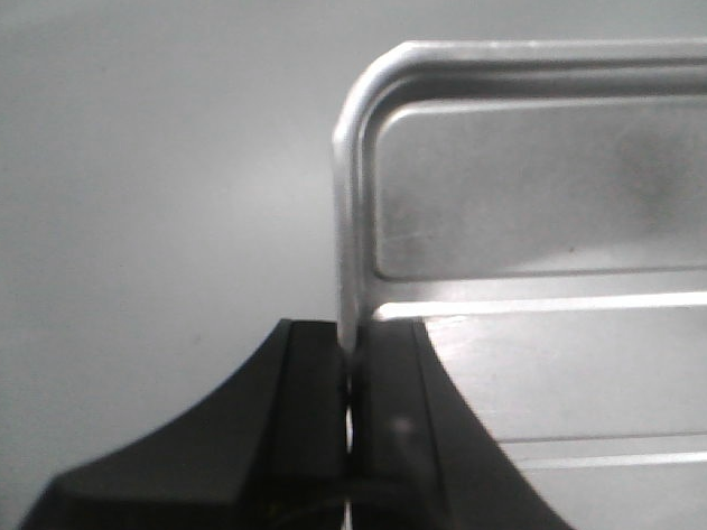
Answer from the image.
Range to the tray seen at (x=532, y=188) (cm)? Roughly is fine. 14 centimetres
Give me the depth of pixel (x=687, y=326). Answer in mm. 158 millimetres
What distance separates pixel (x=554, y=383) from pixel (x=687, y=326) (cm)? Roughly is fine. 4 centimetres
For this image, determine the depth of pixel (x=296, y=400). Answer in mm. 90 millimetres
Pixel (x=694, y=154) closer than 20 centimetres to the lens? yep
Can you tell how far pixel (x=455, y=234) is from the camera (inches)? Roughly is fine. 6 inches
